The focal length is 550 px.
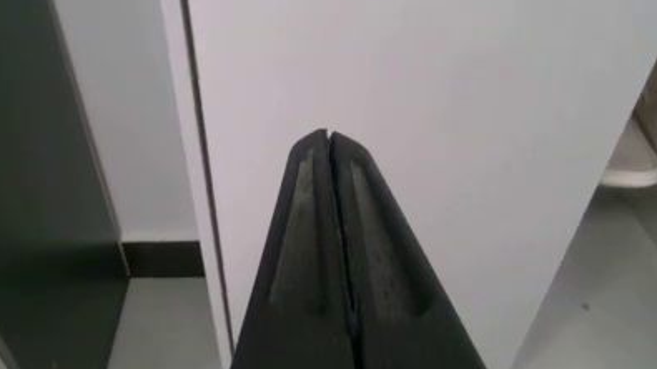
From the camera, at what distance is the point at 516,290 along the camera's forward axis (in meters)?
0.43

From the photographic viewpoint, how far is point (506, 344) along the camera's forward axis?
0.48 m

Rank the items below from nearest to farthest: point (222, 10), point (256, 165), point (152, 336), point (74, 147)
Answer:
1. point (222, 10)
2. point (256, 165)
3. point (74, 147)
4. point (152, 336)

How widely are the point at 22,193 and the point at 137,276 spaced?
327 mm

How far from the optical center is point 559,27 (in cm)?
29.0

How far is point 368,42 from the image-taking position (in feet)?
0.94

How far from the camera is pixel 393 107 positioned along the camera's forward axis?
1.028ft

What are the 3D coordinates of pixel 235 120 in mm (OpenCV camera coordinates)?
(-53, -36, 310)

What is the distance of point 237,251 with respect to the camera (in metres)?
0.38

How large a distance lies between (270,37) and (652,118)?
355 mm

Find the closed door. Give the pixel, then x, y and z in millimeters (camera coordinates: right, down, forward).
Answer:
[421, 50], at (47, -69, 292)

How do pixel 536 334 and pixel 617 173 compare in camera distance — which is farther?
pixel 536 334

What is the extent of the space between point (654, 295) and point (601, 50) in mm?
425

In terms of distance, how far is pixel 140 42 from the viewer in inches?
21.94

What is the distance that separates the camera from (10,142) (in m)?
0.45

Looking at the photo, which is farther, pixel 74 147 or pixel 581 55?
pixel 74 147

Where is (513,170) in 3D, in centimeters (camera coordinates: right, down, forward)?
(11.1, -0.9, 35.1)

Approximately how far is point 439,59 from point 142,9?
356mm
